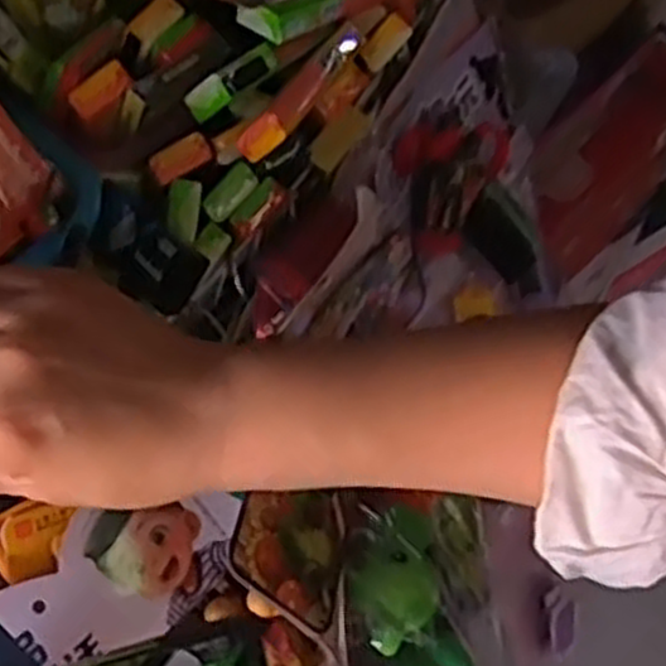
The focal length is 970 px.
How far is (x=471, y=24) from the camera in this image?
542 mm

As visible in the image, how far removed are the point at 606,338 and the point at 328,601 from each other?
157mm

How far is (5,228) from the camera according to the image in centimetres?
39.8

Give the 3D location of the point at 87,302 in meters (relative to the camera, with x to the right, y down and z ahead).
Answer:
(-0.086, -0.010, 0.337)

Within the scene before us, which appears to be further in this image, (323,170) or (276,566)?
(323,170)

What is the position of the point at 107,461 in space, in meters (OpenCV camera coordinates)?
(-0.076, 0.043, 0.321)

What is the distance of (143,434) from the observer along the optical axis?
323mm

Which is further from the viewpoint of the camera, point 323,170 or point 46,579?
point 323,170

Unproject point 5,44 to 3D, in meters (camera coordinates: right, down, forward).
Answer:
(-0.143, -0.124, 0.425)

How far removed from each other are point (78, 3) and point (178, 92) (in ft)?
0.208

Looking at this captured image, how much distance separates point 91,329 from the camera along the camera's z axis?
12.89 inches

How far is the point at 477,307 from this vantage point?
22.39 inches

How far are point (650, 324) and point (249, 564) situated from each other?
0.564 ft

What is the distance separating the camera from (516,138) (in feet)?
1.922

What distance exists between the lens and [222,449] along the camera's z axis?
335 millimetres

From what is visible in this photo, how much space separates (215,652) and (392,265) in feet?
0.797

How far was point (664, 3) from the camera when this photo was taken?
4.086ft

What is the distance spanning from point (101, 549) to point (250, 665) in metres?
0.103

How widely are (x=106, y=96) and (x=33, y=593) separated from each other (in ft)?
0.723

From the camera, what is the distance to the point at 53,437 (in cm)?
30.9
